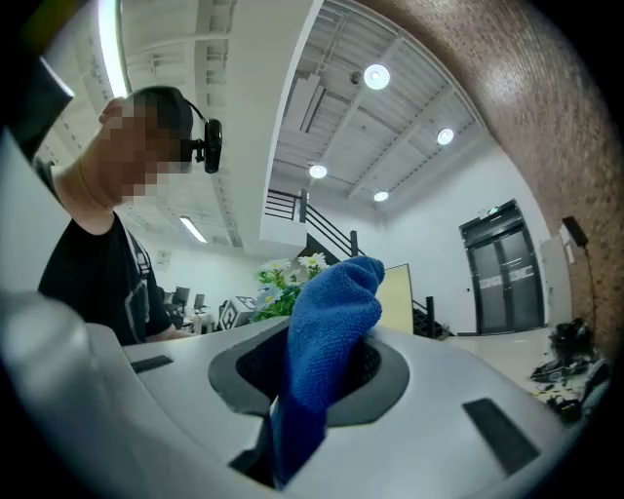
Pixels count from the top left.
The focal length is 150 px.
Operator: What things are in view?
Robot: A person, blue cloth, flowers, stairs, double doors, ceiling lights
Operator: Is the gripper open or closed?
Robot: It looks closed on the blue cloth.
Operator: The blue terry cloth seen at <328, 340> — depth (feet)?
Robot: 0.2 feet.
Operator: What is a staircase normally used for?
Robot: It is used for walking between floors.
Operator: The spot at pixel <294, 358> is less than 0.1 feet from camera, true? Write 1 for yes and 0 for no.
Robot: 0
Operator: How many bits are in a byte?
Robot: Eight bits
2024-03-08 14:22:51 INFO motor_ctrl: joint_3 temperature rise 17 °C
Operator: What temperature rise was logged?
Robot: 17 °C
